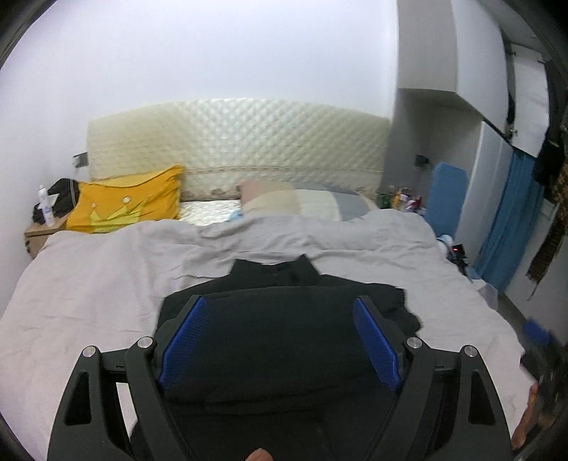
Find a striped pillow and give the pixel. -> (305, 202)
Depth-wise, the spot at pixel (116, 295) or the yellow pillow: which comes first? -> The spot at pixel (116, 295) is closest.
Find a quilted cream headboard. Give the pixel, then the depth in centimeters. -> (241, 141), 99 cm
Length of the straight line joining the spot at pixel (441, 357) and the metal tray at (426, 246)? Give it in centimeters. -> The camera can't see the metal tray from here.
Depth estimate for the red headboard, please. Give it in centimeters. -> I don't see a red headboard.
